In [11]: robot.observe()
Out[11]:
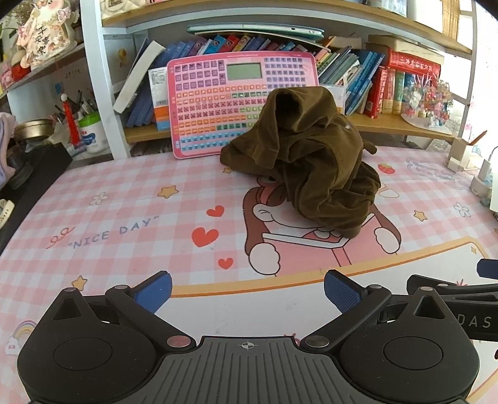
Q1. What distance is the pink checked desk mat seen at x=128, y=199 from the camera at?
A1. Close to 0.352 m.

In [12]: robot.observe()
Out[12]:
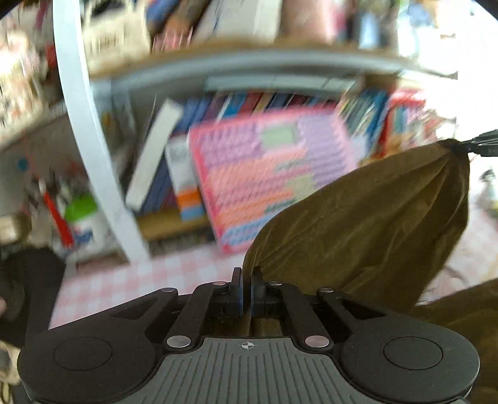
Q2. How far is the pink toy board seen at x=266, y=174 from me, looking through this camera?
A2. 0.394 m or so.

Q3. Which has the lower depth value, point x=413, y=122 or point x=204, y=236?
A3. Point x=204, y=236.

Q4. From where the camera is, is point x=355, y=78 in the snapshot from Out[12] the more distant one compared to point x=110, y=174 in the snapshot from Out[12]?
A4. yes

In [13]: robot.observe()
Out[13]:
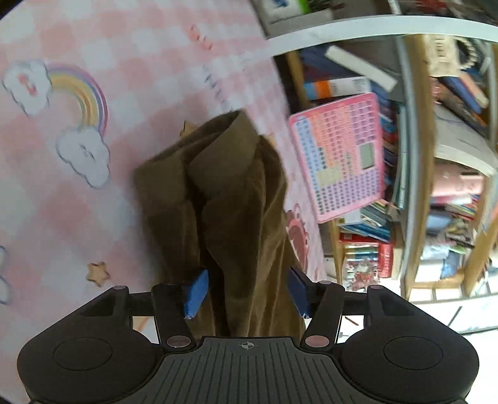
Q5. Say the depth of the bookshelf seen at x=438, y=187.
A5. About 0.455 m from the camera.

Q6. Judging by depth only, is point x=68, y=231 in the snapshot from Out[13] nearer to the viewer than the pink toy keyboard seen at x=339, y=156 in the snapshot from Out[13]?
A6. yes

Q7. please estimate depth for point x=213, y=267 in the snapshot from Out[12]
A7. 0.340 m or so.

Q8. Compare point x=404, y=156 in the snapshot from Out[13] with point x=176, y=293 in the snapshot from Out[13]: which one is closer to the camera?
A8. I'd say point x=176, y=293 in the snapshot from Out[13].

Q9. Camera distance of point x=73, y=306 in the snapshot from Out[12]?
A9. Somewhere near 0.283 m.

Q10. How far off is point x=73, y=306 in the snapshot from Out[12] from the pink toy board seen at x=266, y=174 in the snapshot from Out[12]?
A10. 0.403 m or so.

